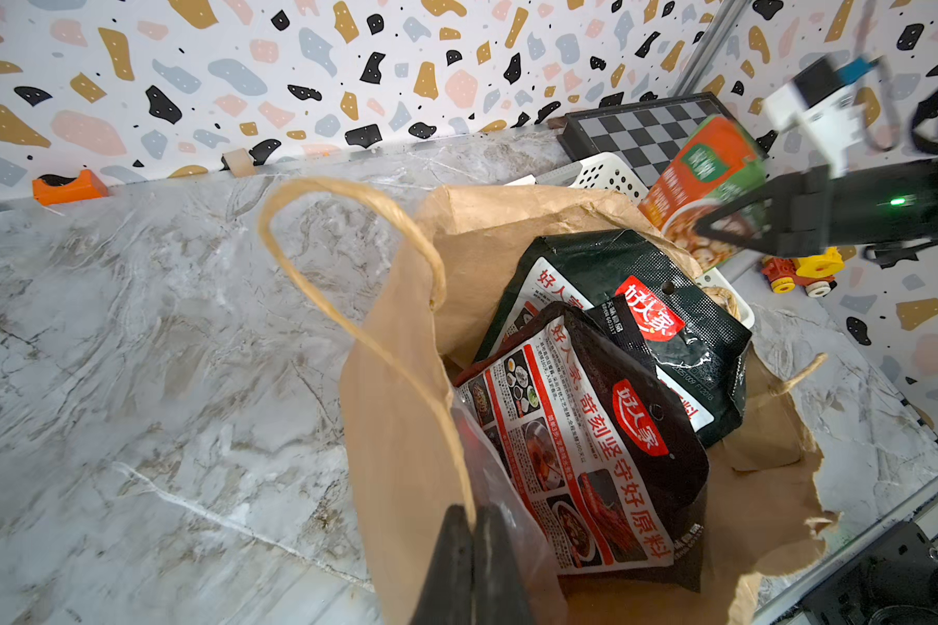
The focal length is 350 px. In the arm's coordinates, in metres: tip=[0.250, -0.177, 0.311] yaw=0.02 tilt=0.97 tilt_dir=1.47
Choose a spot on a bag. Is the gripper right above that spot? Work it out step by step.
Bag: at (477, 226)
Going straight down, the gripper lands at: (430, 525)
Error right in the picture ≈ 0.007 m
Error up in the picture ≈ 0.137 m
Picture right, in the arm's axes = (cos(yaw), sin(yaw)) = (cos(0.02), sin(0.02)) = (1.000, 0.020)
Picture up, in the arm's axes = (-sin(yaw), cos(yaw)) = (-0.020, 1.000)
Move = error right * picture right + error up * picture up = 0.007 * (1.000, 0.020) + 0.137 * (-0.020, 1.000) = (0.004, 0.137) m
New position = tip + move = (0.250, -0.177) + (0.004, 0.137) = (0.254, -0.040) m
Distance to move = sqrt(0.004^2 + 0.137^2) = 0.137 m
Lined up (within 0.02 m)? 0.137 >= 0.02, so no
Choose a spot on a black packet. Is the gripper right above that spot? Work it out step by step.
Black packet: at (605, 263)
Going straight down, the gripper lands at: (430, 525)
Error right in the picture ≈ 0.103 m
Error up in the picture ≈ 0.149 m
Picture right, in the arm's axes = (cos(yaw), sin(yaw)) = (cos(0.02), sin(0.02)) = (1.000, 0.020)
Picture up, in the arm's axes = (-sin(yaw), cos(yaw)) = (-0.020, 1.000)
Move = error right * picture right + error up * picture up = 0.103 * (1.000, 0.020) + 0.149 * (-0.020, 1.000) = (0.100, 0.151) m
New position = tip + move = (0.250, -0.177) + (0.100, 0.151) = (0.350, -0.026) m
Distance to move = sqrt(0.100^2 + 0.151^2) = 0.181 m
Lined up (within 0.02 m)? 0.181 >= 0.02, so no
